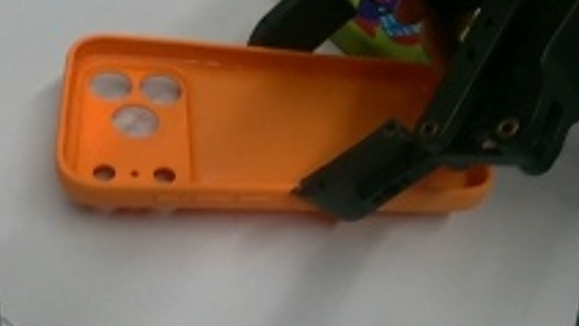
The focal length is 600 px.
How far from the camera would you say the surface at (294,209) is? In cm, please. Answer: 20.6 cm.
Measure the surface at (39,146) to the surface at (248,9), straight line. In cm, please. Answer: 12.9 cm.
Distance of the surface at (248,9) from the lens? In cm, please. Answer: 29.2 cm.
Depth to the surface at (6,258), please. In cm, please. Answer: 17.6 cm.
